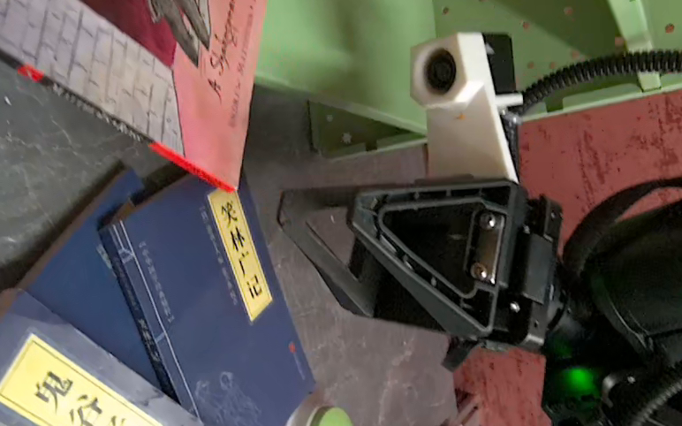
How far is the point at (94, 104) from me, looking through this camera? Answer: The picture puts the point at (94, 104) at a depth of 183 mm.
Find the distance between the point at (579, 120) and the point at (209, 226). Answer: Between the point at (579, 120) and the point at (209, 226), the distance is 583 mm.
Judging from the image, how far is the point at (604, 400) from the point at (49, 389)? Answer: The 3D distance between the point at (604, 400) and the point at (49, 389) comes to 288 mm.
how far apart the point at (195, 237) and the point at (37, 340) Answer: The distance separating the point at (195, 237) and the point at (37, 340) is roughly 133 mm.
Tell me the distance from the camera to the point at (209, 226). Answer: The distance between the lens and the point at (209, 226) is 392 mm.
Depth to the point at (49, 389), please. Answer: Along the camera's viewing axis, the point at (49, 389) is 263 mm out.
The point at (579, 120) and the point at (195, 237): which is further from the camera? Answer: When the point at (579, 120) and the point at (195, 237) are compared by camera distance, the farther is the point at (579, 120).
